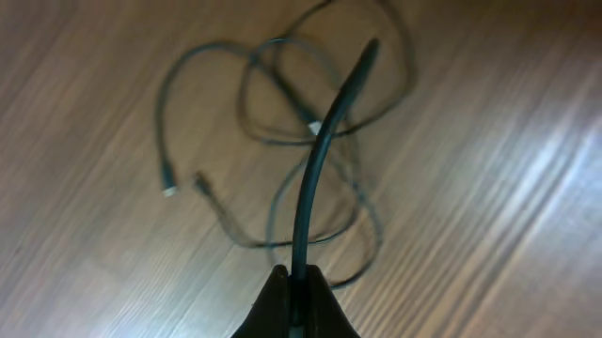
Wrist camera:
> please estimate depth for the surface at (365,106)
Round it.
30 cm
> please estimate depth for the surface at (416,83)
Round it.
29 cm
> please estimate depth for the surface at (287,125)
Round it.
31 cm
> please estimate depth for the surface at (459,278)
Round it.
29 cm
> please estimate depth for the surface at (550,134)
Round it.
28 cm
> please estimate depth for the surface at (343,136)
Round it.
30 cm
